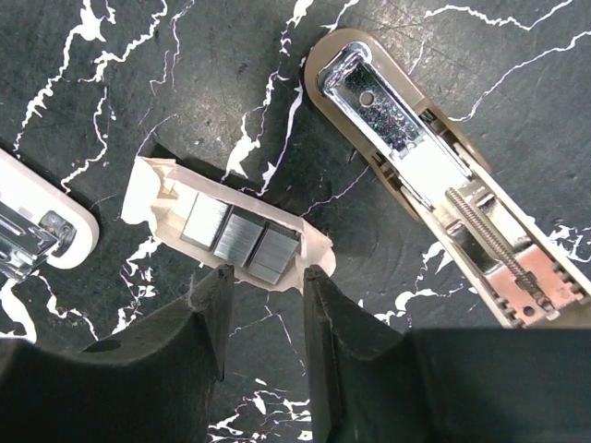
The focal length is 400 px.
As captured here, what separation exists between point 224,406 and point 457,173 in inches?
6.48

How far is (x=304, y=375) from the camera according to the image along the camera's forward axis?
19.4 centimetres

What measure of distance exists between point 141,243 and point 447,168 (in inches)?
4.83

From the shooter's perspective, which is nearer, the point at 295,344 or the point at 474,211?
the point at 474,211

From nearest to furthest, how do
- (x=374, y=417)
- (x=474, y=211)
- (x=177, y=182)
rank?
(x=374, y=417), (x=474, y=211), (x=177, y=182)

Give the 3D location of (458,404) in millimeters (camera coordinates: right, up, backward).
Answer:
(13, -14, -31)

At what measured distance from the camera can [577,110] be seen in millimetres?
134

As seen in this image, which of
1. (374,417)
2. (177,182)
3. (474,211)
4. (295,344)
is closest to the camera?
(374,417)

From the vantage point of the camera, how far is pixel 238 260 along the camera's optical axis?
0.153m

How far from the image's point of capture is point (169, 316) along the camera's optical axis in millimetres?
93

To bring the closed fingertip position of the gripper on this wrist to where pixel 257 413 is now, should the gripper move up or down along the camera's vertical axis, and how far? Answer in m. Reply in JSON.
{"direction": "down", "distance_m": 0.082}

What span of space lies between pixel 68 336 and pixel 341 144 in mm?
162

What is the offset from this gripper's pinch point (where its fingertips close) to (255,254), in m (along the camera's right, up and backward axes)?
(-0.004, 0.007, -0.002)

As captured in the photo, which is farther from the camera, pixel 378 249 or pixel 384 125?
pixel 378 249

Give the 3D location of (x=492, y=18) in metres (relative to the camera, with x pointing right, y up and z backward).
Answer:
(0.061, 0.062, -0.124)

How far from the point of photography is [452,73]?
132mm

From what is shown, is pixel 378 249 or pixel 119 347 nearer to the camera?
pixel 119 347

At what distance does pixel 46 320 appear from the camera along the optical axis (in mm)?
191

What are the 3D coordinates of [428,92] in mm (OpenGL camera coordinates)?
(44, 43, -135)

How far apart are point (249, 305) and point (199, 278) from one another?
0.025 m

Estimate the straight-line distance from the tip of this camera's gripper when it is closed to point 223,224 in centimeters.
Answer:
2.4

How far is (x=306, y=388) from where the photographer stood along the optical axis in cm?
19.8

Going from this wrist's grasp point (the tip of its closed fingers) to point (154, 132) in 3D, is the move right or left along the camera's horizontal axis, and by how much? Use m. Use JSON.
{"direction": "left", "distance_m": 0.041}

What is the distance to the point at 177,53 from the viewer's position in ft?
0.441

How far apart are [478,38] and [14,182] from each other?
0.561 feet

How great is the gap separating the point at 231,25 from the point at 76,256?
0.109m

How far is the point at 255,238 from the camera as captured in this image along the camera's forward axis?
0.148 metres
